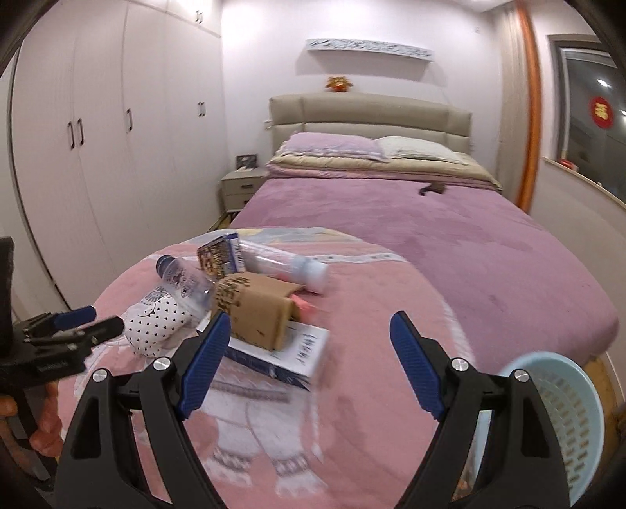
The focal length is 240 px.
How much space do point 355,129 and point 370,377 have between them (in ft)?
6.514

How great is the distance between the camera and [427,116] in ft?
5.577

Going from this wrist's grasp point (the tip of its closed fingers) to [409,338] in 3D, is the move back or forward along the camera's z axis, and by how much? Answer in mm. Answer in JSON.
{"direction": "back", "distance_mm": 35}

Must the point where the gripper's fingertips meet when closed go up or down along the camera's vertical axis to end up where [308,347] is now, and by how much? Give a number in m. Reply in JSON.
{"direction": "down", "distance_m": 0.046}

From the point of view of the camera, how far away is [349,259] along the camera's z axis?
0.360 meters

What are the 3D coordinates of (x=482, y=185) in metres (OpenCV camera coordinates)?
(1.234, -0.497, 1.378)

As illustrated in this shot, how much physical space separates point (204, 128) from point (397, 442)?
2142 mm

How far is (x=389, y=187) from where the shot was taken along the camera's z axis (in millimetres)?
1299

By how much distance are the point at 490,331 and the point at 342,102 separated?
76.96 inches

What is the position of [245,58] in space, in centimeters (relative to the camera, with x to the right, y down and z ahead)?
(-63.2, -185.1, 166.0)

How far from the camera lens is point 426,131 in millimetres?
1763

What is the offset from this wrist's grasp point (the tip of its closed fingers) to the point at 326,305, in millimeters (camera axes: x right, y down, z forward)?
(16, 26, 160)

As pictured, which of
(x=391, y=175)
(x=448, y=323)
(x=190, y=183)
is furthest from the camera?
(x=190, y=183)

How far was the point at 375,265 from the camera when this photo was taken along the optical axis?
343mm

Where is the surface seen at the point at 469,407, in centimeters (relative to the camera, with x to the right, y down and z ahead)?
(4.9, 4.7, 5.1)

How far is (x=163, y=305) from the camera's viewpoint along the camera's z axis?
0.805 feet

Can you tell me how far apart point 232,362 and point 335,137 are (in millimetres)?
1668

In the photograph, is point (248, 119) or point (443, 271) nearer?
point (443, 271)

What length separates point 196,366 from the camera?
3.00 inches

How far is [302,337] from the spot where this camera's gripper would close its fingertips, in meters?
0.094

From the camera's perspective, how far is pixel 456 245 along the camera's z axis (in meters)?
0.747

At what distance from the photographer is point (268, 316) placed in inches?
7.89

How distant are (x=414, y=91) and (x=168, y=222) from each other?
7.628 ft

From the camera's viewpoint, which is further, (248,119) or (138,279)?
(248,119)

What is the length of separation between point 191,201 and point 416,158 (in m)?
1.652

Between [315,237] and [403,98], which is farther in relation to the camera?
[403,98]

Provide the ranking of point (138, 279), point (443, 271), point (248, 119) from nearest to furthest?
point (138, 279) → point (443, 271) → point (248, 119)
